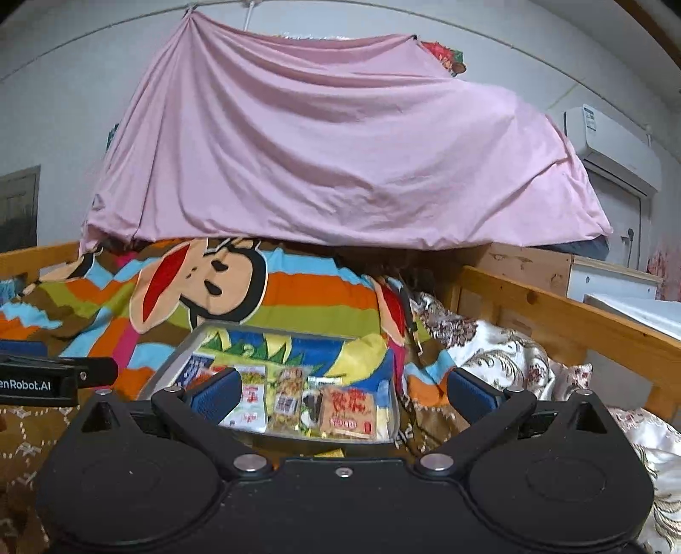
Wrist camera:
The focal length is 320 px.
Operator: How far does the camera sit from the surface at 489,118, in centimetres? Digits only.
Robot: 65.4
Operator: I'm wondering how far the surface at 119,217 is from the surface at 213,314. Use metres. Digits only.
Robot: 0.498
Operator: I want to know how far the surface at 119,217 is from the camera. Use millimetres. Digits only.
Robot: 744
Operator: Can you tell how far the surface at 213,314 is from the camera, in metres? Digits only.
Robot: 0.599
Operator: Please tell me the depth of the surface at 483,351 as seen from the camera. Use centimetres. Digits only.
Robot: 44.9
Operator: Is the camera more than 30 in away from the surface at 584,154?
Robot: Yes
